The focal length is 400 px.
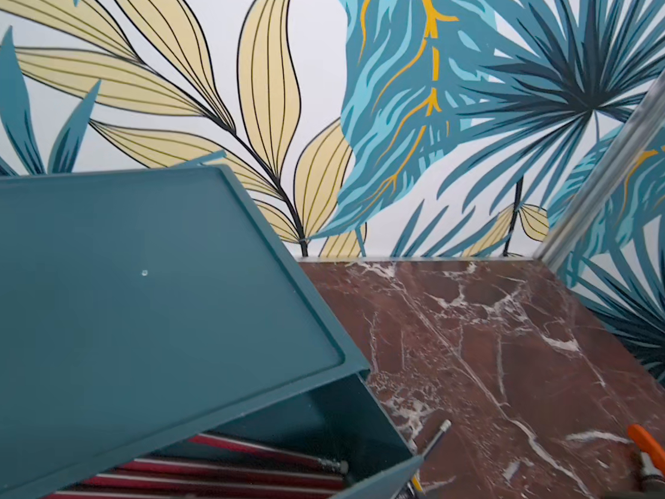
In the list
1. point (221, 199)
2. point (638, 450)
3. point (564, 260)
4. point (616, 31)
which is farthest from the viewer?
point (564, 260)

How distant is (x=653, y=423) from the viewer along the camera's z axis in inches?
22.90

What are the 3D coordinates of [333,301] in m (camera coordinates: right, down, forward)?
(0.000, 0.073, 0.582)

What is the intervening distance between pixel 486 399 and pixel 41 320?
1.661ft

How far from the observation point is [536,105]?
66.0 centimetres

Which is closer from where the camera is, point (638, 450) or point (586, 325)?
point (638, 450)

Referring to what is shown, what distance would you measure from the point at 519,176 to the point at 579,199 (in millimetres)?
169

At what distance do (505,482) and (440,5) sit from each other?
0.525 meters

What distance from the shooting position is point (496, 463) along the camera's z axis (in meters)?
0.457

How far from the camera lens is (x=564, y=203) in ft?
2.694

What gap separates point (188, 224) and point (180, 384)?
0.116m

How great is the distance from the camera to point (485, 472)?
444mm

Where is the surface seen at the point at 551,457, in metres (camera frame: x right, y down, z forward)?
(0.261, 0.236, 0.485)

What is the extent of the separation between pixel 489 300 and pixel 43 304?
0.652 m

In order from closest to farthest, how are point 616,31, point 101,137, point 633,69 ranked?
point 101,137
point 616,31
point 633,69

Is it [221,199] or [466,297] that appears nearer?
[221,199]

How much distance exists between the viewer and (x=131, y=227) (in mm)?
246

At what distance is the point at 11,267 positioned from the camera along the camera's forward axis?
197 mm

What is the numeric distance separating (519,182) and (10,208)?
738 millimetres

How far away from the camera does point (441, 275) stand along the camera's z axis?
2.334 feet

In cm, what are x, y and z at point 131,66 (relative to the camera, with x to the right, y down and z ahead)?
(-21.9, -18.4, 43.6)

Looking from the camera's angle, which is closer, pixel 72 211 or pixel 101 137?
pixel 72 211

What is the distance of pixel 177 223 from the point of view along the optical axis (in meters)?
0.262
